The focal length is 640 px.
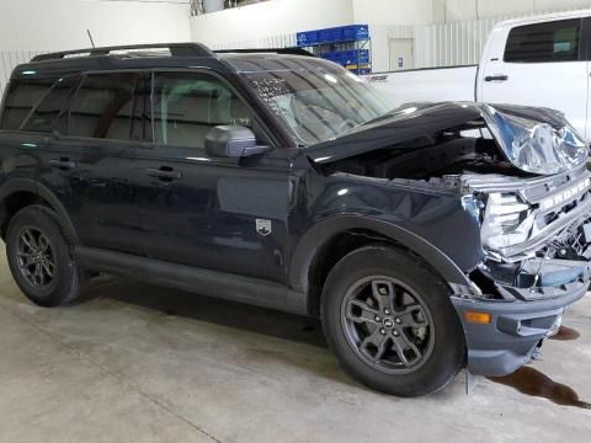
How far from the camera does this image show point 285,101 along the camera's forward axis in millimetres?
3552

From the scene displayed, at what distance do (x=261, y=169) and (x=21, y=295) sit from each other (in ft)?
9.11

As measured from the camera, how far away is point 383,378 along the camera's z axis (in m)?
3.08

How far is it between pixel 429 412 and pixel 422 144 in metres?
1.51

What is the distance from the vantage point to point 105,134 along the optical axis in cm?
412

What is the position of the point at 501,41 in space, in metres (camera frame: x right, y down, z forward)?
(2.52, -2.20, 7.72)

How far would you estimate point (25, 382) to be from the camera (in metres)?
3.54

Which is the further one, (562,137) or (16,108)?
(16,108)

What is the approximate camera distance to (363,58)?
548 inches

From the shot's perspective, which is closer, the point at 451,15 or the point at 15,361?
the point at 15,361

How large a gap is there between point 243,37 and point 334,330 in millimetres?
15408

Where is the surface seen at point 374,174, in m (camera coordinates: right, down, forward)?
(0.42, -0.25, 3.34)

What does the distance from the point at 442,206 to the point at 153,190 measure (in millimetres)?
1817

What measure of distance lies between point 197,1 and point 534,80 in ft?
45.3

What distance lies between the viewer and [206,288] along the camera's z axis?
369 centimetres

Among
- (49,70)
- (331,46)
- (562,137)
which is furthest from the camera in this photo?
(331,46)

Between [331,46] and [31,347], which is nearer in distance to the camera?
[31,347]

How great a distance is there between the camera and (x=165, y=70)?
3.83 m

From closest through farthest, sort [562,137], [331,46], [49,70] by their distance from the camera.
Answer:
[562,137] < [49,70] < [331,46]

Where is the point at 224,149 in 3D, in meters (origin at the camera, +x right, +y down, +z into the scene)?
(-0.35, -0.36, 3.19)

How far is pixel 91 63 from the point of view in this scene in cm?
426

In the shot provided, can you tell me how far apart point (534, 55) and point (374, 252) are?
18.1 ft

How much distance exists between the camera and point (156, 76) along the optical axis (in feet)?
12.7
